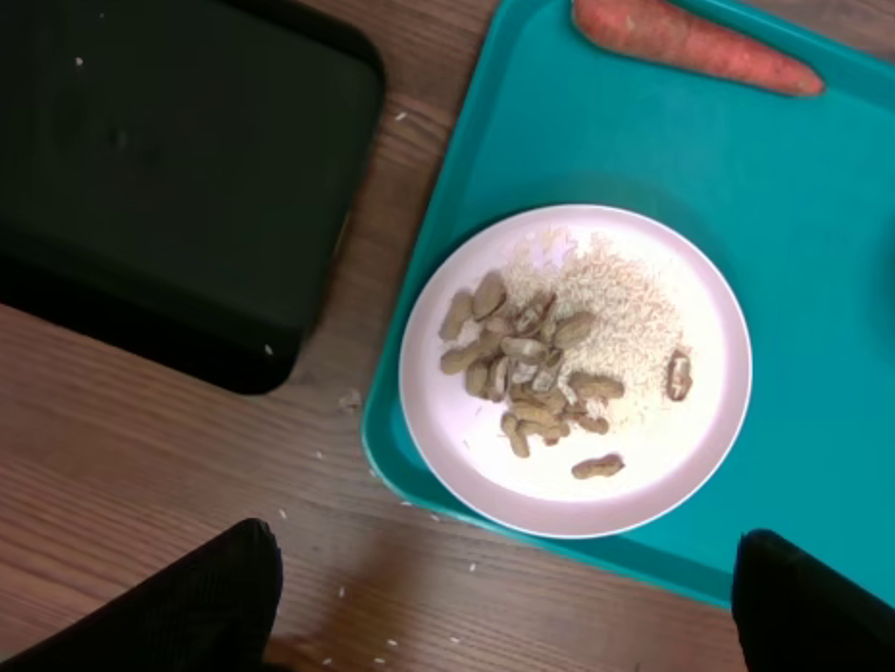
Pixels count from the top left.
Q: Turning the camera which way, left or right, would fail to move the carrot toward the centre of the frame?
A: left
Q: If only the left half of the picture were kept, would the carrot be cropped out?
A: yes
